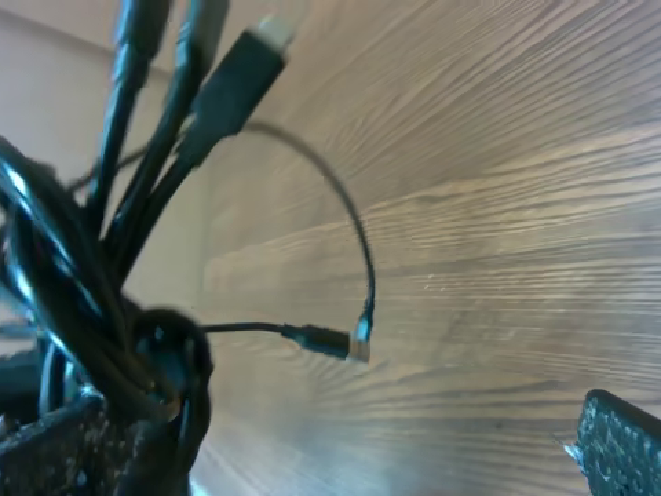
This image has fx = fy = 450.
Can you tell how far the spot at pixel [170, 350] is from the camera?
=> 16.1 cm.
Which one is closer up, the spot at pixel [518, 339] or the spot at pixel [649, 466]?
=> The spot at pixel [649, 466].
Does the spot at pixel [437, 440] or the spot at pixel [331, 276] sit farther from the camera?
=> The spot at pixel [331, 276].
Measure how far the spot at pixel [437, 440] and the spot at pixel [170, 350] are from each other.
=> 28.4 cm.
